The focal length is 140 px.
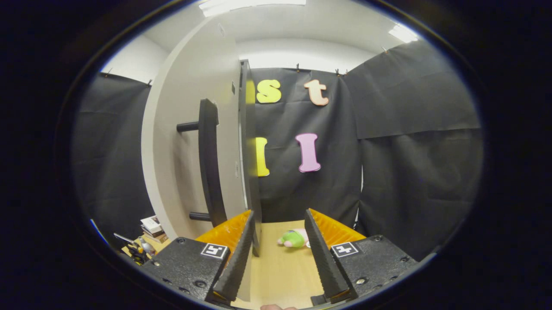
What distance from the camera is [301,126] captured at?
3.071ft

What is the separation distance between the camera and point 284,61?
95.8cm

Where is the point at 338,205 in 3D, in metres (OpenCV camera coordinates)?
(0.473, 0.406, 0.928)

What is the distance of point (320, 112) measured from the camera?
913mm

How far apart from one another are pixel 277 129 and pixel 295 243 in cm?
80.9

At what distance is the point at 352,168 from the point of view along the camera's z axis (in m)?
0.90

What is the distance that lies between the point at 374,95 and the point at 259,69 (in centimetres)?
93.1

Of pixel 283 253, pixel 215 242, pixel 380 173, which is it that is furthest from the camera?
pixel 380 173

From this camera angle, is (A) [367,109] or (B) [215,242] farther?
(A) [367,109]

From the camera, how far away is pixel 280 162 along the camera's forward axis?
95.1 centimetres

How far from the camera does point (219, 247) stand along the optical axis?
0.06 meters

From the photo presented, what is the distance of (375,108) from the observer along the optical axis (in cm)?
66.1

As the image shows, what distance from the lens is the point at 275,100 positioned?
95.1 centimetres

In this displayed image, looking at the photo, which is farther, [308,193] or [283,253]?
[308,193]

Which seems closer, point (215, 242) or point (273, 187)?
point (215, 242)

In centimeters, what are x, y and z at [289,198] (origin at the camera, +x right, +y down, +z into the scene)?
(9.2, 32.9, 95.2)

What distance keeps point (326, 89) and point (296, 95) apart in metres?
0.26

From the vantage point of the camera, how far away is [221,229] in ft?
0.33

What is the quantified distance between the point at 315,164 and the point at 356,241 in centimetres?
86.4

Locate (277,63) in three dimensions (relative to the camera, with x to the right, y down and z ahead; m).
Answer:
(0.006, -0.954, 0.961)

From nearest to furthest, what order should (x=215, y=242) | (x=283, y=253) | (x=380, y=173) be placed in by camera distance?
1. (x=215, y=242)
2. (x=283, y=253)
3. (x=380, y=173)

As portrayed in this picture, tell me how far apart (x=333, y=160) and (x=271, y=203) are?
1.857 ft

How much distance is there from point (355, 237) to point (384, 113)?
0.86 meters
